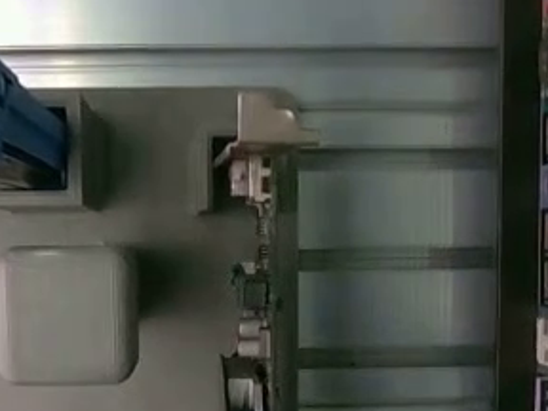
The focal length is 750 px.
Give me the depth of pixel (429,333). It's about 304 mm away.
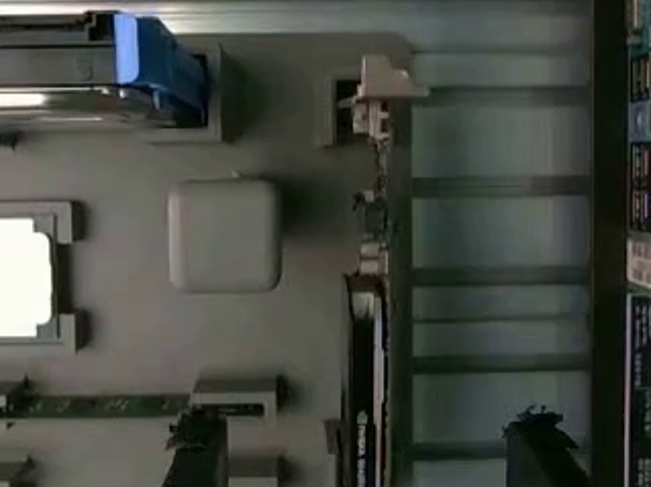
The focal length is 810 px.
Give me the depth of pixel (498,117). It's about 351 mm away.
